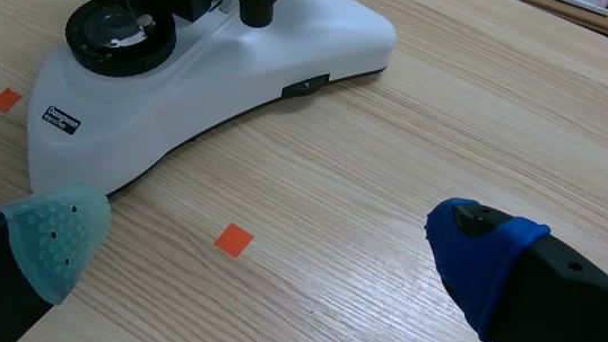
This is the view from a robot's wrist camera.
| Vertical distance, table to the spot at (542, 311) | 20.1cm |
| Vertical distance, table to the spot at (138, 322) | 0.0cm |
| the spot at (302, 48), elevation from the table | 4.9cm |
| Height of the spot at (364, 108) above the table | 0.0cm |
